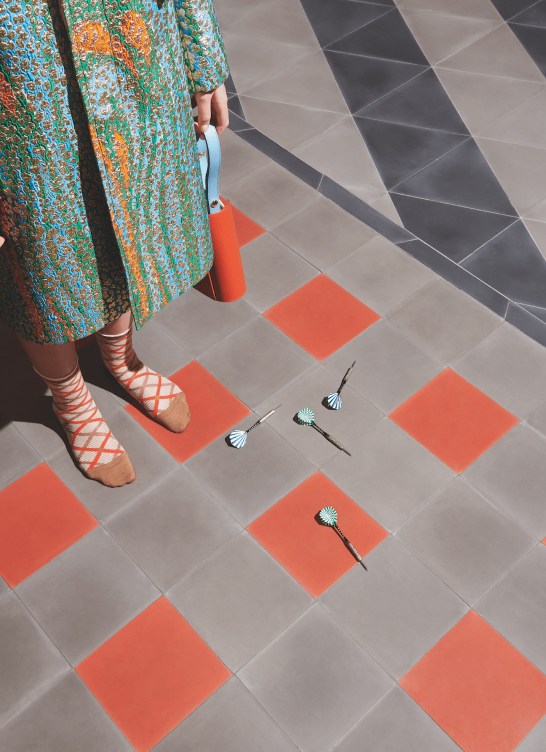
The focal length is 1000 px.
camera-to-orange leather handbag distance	5.9 feet
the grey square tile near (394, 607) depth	6.1 feet
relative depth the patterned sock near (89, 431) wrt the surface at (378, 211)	-1.8 feet
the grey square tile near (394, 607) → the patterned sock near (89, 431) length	2.3 feet
